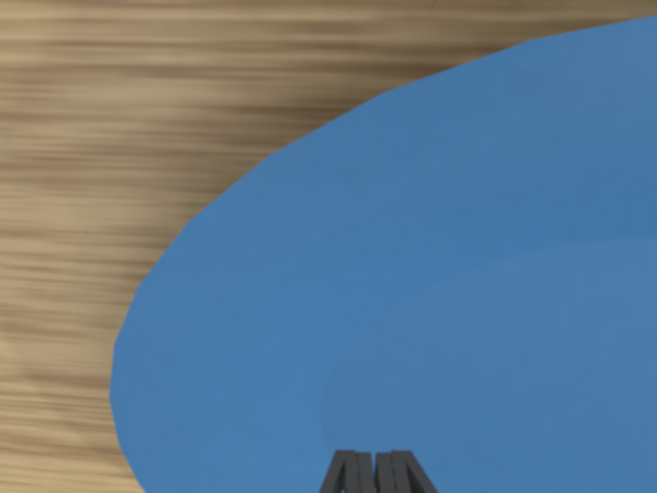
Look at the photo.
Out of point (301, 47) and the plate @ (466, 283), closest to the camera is point (301, 47).
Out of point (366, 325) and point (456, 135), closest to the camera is point (456, 135).
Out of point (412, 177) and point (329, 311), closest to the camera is point (412, 177).
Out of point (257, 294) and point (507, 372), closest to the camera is point (257, 294).
